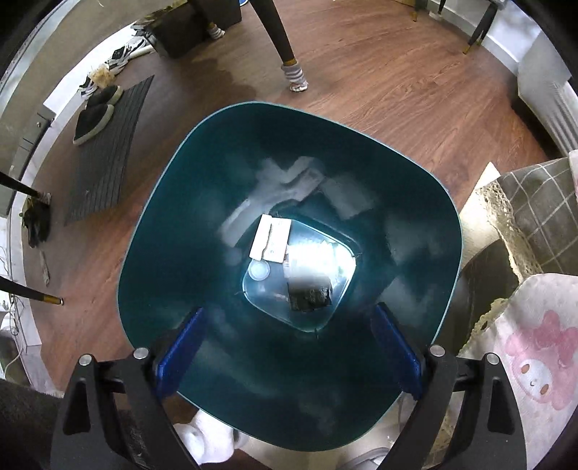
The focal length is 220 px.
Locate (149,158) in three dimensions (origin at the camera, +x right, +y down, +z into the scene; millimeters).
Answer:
(-383, -233, 490)

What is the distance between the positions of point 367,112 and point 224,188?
1.380ft

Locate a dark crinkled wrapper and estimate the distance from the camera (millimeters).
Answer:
(310, 295), 371 millimeters

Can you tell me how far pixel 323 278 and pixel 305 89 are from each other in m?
0.459

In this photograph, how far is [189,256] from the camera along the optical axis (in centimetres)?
23.3

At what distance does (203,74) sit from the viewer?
52.0 centimetres

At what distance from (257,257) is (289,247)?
0.197 feet

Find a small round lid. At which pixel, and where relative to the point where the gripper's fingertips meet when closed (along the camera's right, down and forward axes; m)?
(259, 271), offset (-0.054, 0.014, 0.270)

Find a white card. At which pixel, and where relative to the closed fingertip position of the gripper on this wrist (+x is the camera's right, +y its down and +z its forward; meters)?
[271, 240], offset (-0.030, -0.041, 0.239)

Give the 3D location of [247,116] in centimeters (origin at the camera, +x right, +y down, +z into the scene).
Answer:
(-3.4, -10.5, 15.9)

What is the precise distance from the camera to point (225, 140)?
0.178 metres

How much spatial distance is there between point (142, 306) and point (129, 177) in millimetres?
521

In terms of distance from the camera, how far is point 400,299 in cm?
18.3

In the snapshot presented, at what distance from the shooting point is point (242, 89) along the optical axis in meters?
0.488

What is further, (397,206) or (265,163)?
(265,163)

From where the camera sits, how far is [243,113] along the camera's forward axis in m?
0.156

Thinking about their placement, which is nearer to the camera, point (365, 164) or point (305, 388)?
point (365, 164)

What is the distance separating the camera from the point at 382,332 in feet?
0.303

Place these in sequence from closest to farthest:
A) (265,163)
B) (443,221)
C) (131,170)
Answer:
(443,221) → (265,163) → (131,170)

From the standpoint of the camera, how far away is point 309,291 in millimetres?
372

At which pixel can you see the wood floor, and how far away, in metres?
(379, 72), 0.459 metres
